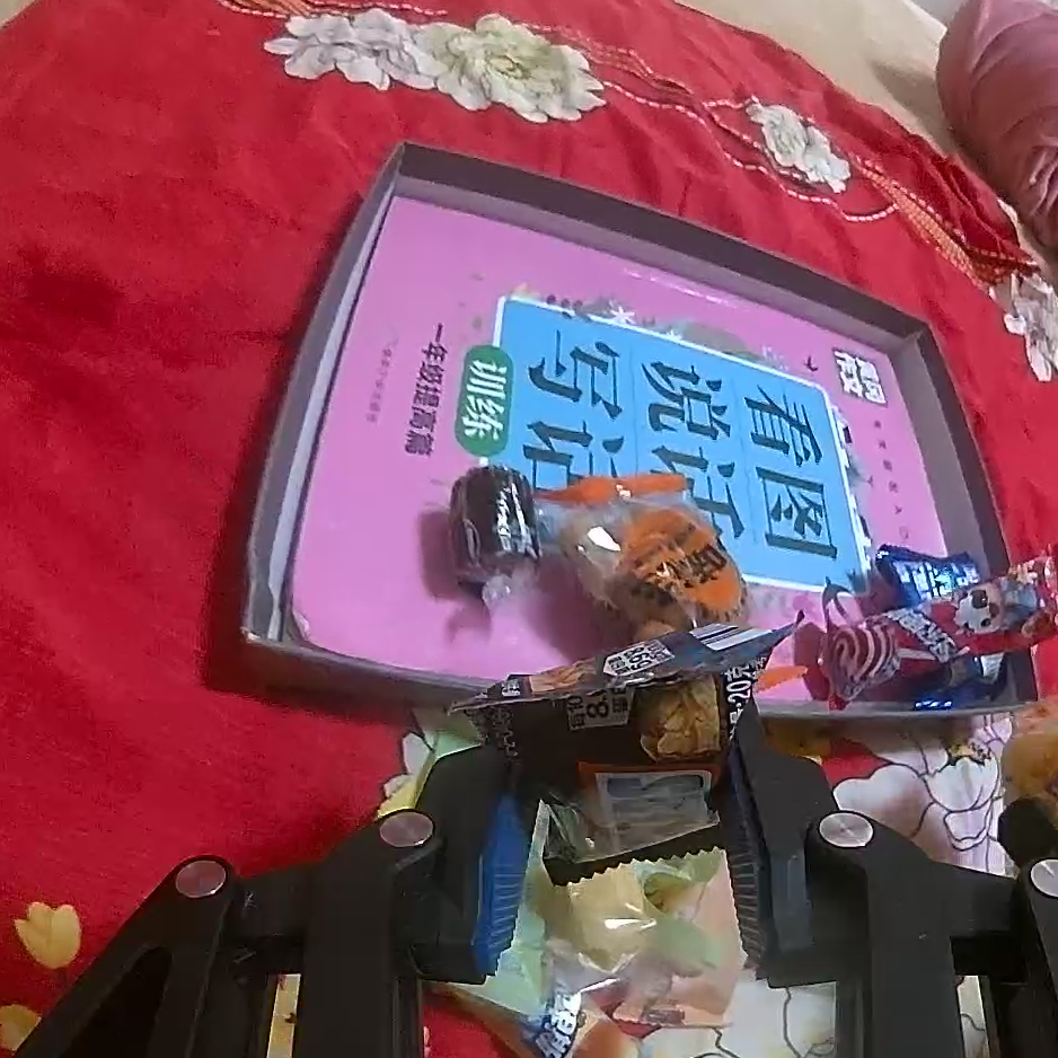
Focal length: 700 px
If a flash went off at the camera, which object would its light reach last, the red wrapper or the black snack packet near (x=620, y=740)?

the red wrapper

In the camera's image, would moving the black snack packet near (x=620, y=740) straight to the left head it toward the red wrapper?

no

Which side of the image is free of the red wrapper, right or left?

left

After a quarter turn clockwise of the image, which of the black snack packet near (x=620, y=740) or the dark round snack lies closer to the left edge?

the black snack packet

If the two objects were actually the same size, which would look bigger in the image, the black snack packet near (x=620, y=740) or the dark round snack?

the black snack packet

